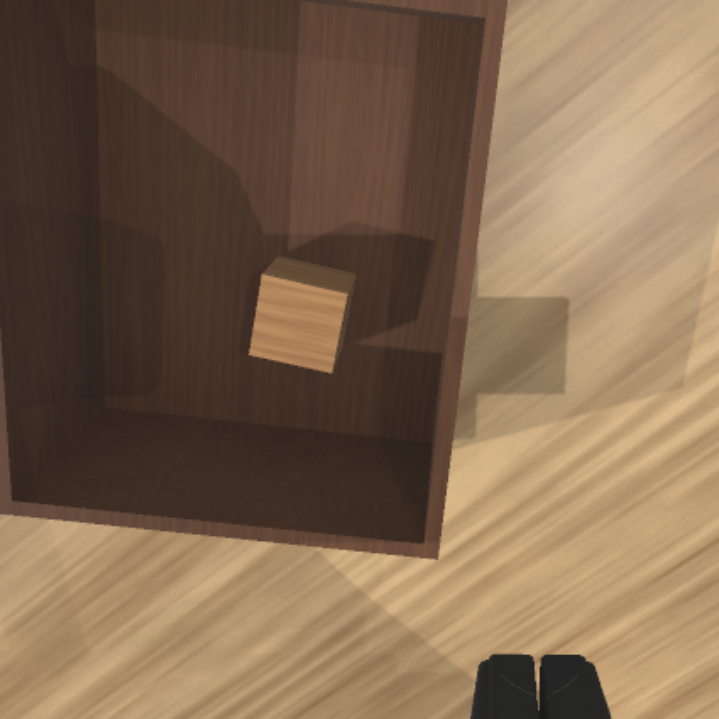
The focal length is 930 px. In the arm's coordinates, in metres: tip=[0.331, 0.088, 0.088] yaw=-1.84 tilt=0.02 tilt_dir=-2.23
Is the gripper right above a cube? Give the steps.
Cube: at (301, 313)
Spot straight below the gripper: (501, 381)
Offset right in the picture ≈ -0.060 m
Offset up in the picture ≈ 0.032 m
Picture right, in the arm's axes = (cos(yaw), sin(yaw)) = (cos(-1.84), sin(-1.84)) = (-0.266, -0.964)
Picture up, in the arm's axes = (-sin(yaw), cos(yaw)) = (0.964, -0.266)
Move = offset right · picture right + offset up · picture up = -0.060 · (-0.266, -0.964) + 0.032 · (0.964, -0.266) = (0.047, 0.049) m
New position = tip + move = (0.331, 0.088) + (0.047, 0.049) = (0.378, 0.137) m
Length of the move = √(0.047² + 0.049²) = 0.068 m
Lined up (within 0.02 m)? 0.068 ≥ 0.02, so no
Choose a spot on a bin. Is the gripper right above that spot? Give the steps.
Bin: at (178, 230)
Spot straight below the gripper: (501, 381)
Offset right in the picture ≈ -0.101 m
Offset up in the picture ≈ 0.051 m
Picture right, in the arm's axes = (cos(yaw), sin(yaw)) = (cos(-1.84), sin(-1.84)) = (-0.266, -0.964)
Picture up, in the arm's axes = (-sin(yaw), cos(yaw)) = (0.964, -0.266)
Move = offset right · picture right + offset up · picture up = -0.101 · (-0.266, -0.964) + 0.051 · (0.964, -0.266) = (0.076, 0.084) m
New position = tip + move = (0.331, 0.088) + (0.076, 0.084) = (0.407, 0.172) m
Length of the move = √(0.076² + 0.084²) = 0.113 m
Lined up (within 0.02 m)? 0.113 ≥ 0.02, so no
